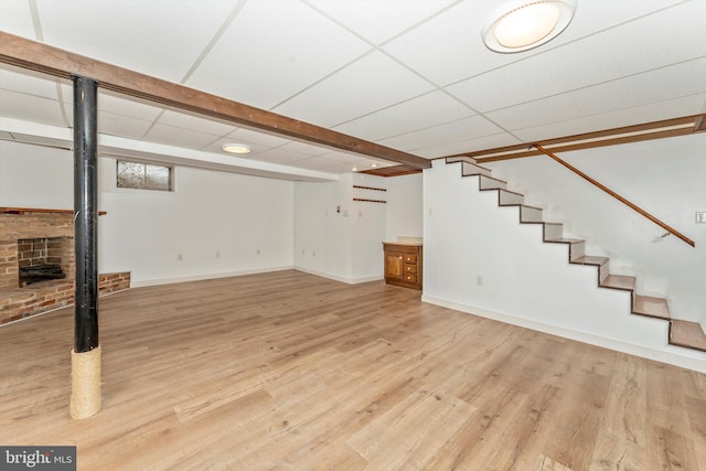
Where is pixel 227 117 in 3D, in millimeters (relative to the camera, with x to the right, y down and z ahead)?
(-1071, -1010, 2438)

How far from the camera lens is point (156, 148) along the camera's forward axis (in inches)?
152

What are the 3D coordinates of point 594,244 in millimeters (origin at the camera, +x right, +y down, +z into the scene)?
(3169, 116, 3744)

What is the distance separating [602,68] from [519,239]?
223 cm

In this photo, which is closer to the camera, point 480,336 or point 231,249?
point 480,336

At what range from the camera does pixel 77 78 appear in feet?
5.99

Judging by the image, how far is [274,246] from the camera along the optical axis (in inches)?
284

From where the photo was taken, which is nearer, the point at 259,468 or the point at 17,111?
the point at 259,468

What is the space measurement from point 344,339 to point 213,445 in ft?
5.45

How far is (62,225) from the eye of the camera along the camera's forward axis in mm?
4281

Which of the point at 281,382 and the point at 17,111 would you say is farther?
the point at 17,111

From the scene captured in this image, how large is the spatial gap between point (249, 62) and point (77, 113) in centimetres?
114

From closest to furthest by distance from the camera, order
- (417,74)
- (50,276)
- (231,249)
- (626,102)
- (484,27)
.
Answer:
(484,27)
(417,74)
(626,102)
(50,276)
(231,249)

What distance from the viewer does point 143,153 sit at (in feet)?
12.8

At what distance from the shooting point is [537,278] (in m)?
3.55

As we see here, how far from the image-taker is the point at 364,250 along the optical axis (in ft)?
20.5

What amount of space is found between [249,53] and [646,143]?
440cm

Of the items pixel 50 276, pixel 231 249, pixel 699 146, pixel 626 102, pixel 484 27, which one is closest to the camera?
pixel 484 27

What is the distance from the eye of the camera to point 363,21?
1453 millimetres

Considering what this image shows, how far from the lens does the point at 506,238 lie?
381 centimetres

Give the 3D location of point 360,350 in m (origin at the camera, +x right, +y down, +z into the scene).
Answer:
(0.07, 1.16, 2.88)

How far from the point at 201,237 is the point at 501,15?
621 cm

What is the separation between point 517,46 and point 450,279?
3344 mm
